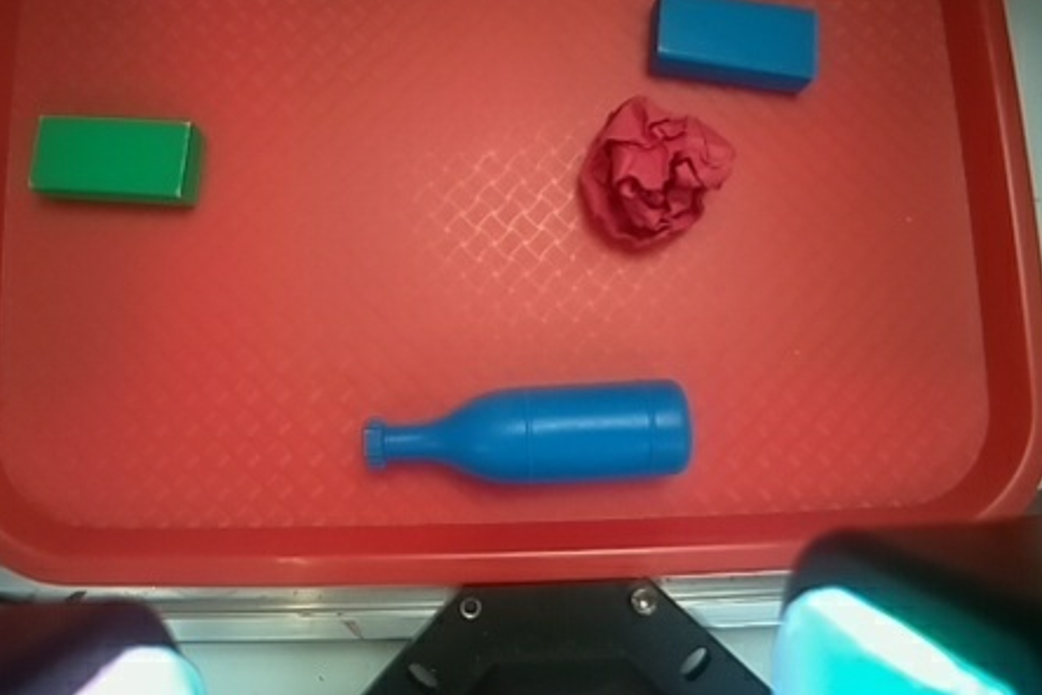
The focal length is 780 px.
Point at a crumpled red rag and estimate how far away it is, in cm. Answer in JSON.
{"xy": [658, 172], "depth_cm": 26.2}
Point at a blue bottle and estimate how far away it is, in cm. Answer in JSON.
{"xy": [540, 433], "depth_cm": 26.1}
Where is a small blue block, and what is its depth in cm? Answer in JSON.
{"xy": [733, 41], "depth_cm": 28.7}
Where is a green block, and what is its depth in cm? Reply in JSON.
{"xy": [118, 156], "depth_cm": 27.9}
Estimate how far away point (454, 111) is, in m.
0.293
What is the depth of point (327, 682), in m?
0.279
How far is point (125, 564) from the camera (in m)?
0.268
